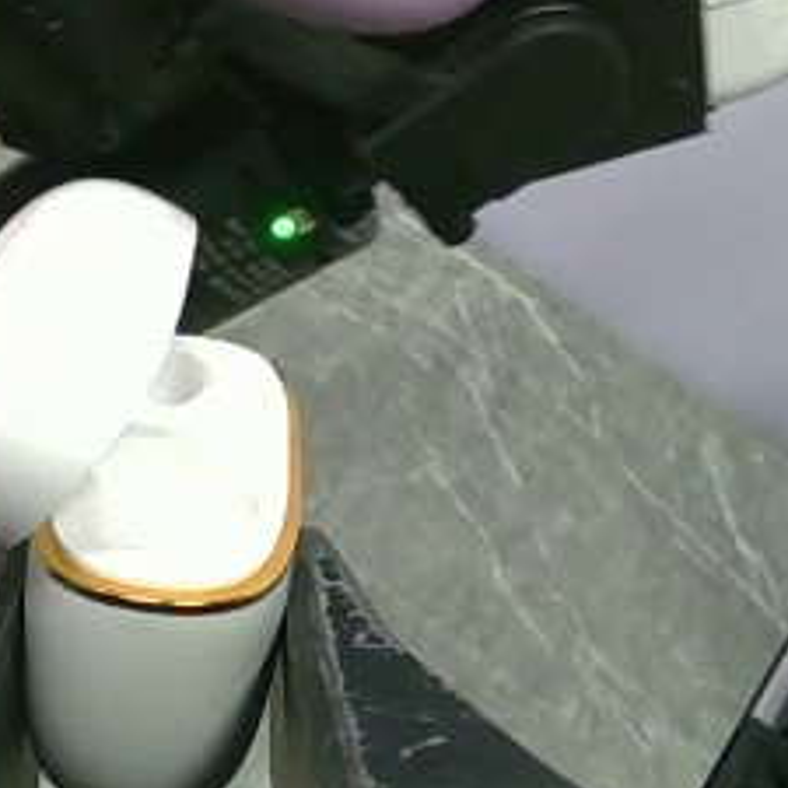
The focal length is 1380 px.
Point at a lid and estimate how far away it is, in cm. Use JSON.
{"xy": [47, 355], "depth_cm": 11.7}
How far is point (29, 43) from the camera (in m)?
0.278
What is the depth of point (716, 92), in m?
0.292
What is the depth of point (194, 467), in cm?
11.7
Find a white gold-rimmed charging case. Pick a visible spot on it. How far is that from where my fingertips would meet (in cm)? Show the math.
Where the fingertips would meet: at (172, 554), depth ≈ 14.9 cm
White gold-rimmed charging case: at (103, 436), depth ≈ 11.4 cm
Forward = object depth - fingertip depth = 11.4 - 14.9 = -3.5 cm
Right of the fingertips ≈ -0.4 cm
Down from the fingertips ≈ -1.4 cm
Straight-line distance = sqrt(forward^2 + right^2 + down^2) = sqrt((-3.5)^2 + (-0.4)^2 + (-1.4)^2) = 3.8 cm
